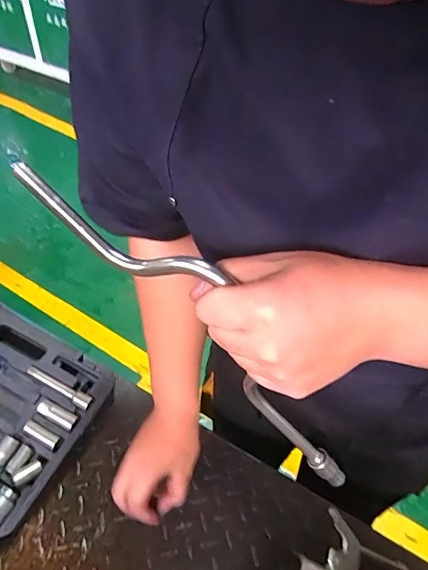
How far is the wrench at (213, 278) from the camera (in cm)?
33.0
